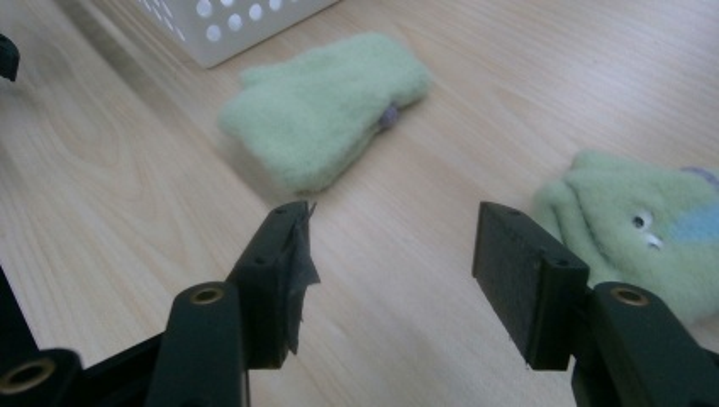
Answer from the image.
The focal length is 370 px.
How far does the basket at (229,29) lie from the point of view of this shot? 22.2 cm
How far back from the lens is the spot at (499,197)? 18.1 cm
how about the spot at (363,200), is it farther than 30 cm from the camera no
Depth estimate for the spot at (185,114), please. 21.6 cm
